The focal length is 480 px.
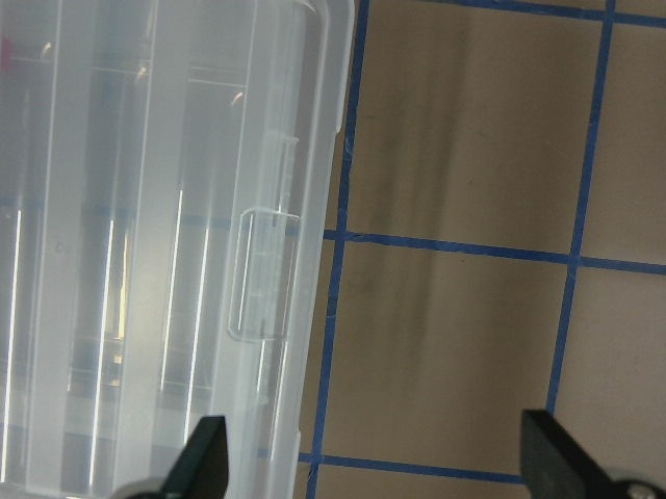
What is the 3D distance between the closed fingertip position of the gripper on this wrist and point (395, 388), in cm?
35.6

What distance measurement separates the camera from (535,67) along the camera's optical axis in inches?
18.44

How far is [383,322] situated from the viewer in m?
0.495

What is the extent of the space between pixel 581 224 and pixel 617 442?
0.776 feet

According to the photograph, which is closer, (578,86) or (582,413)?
(578,86)

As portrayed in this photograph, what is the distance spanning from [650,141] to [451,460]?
0.383m

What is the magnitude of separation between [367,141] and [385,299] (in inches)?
6.32

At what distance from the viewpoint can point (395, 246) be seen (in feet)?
1.598

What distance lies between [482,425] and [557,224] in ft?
0.732

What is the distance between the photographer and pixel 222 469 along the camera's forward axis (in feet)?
0.454

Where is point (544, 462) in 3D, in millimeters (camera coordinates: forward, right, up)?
(129, 55, -58)

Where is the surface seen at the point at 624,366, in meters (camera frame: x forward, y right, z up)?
(0.497, 0.296, -0.125)

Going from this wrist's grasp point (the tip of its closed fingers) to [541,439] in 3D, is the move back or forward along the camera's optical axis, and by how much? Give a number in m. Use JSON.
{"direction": "back", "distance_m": 0.029}

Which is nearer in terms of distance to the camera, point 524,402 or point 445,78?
point 445,78

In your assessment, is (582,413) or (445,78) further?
(582,413)

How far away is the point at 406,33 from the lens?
18.34 inches

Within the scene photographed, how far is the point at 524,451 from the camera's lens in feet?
0.472

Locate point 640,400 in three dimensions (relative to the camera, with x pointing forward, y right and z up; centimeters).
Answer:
(50.1, 31.5, -16.2)

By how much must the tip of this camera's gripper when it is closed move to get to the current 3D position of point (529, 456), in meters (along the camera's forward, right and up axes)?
(-0.020, 0.045, -0.002)

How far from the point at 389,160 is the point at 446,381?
23.5 cm

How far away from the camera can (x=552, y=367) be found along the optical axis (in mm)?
498

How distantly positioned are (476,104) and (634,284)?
0.244m

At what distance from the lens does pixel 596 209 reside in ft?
1.580

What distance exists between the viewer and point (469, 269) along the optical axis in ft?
1.604

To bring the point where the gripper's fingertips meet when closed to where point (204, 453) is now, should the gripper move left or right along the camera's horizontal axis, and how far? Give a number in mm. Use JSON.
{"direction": "left", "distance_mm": 45}
